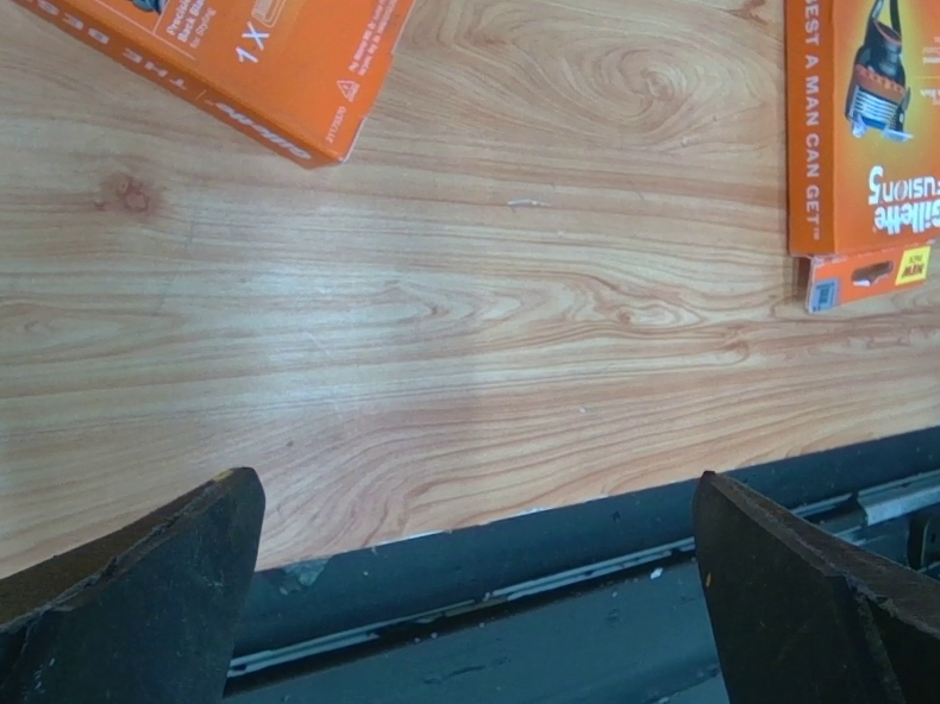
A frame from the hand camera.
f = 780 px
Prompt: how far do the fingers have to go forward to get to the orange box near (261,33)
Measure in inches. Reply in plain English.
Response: 4.6 in ahead.

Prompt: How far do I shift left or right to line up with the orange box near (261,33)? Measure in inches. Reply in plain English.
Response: 2.2 in to the left, approximately.

